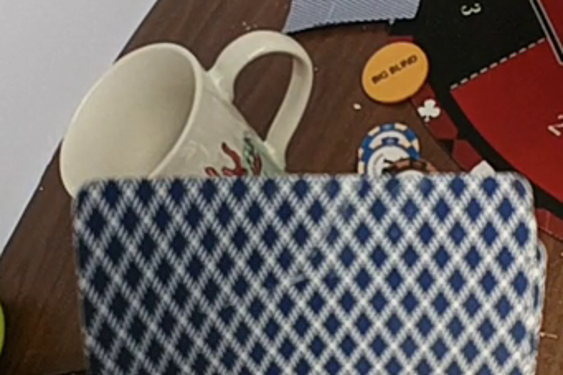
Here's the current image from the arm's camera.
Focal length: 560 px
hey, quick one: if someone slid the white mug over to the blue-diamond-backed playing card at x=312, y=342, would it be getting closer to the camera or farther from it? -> Closer
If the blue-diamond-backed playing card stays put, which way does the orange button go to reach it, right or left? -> Left
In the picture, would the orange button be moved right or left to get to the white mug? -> Left
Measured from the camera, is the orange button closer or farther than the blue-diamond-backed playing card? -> Farther
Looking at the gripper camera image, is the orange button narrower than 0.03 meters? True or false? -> False
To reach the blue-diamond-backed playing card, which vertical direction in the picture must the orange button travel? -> Down
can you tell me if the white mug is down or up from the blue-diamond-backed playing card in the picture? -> Up
